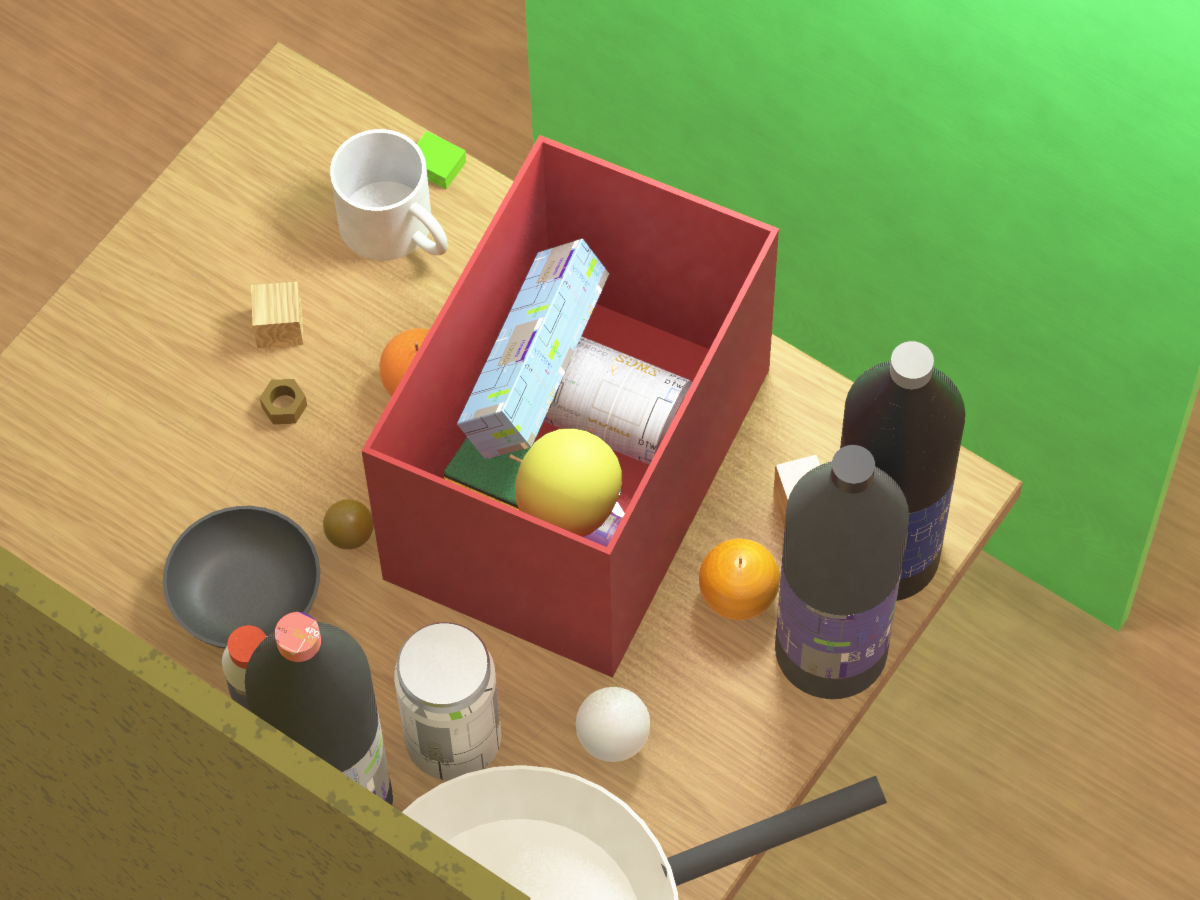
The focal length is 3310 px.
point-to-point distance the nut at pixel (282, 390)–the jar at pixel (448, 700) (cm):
39
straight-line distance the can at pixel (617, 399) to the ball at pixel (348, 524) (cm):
23
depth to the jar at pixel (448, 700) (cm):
240
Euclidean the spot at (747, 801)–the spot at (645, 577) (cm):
19
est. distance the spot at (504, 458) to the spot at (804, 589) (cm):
27
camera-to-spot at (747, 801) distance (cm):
252
